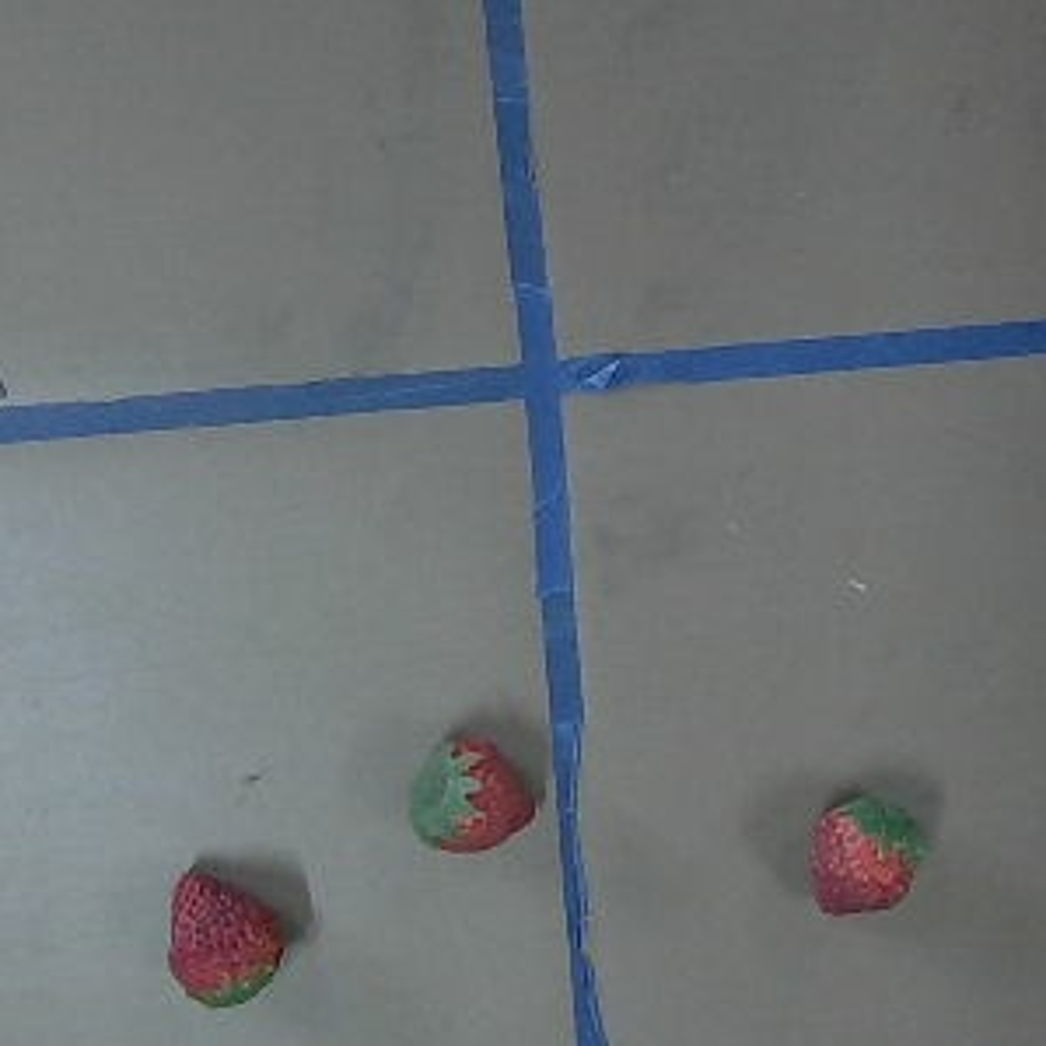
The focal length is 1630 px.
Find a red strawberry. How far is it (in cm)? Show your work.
Position in the image: (225, 939)
Edges: (174, 922), (274, 972)
Span in pixels = sqrt((274 - 174)**2 + (972 - 922)**2) = 112 px
Real span ~ 3.1 cm
Distance = focal length * real span / span in pixels = 1630 * 3.1 / 112 = 45.1 cm
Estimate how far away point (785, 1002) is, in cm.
49.8
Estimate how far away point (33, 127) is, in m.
0.43
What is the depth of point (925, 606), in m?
0.48
